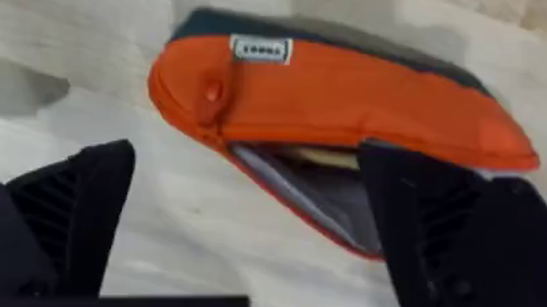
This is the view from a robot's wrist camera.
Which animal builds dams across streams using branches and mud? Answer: Beavers build dams across streams with branches and mud.
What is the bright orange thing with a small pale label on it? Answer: It's a zip-up fabric pouch that looks like a pencil case.
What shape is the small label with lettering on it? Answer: The label is a small rectangle.
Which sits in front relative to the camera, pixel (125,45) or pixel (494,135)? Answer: Pixel (494,135)
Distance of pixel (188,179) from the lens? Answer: 38.3 cm
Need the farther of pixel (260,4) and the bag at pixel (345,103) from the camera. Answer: Pixel (260,4)
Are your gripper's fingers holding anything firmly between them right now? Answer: No, there's nothing gripped between my fingers, though the right one overlaps the open pouch in view.
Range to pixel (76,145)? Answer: 37.2 cm
